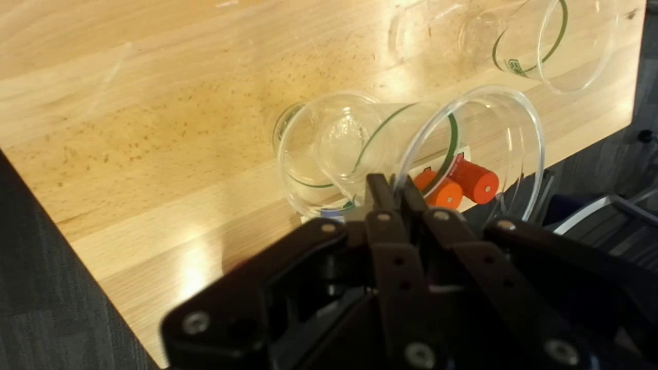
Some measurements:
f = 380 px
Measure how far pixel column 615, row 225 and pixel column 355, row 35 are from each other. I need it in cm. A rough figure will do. 153 centimeters
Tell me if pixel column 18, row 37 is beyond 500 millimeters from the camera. no
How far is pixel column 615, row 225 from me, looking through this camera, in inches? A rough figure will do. 56 inches
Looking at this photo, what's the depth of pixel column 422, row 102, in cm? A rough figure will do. 40 centimeters
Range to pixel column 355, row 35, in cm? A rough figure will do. 35 centimeters
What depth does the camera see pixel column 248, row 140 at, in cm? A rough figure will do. 35 centimeters
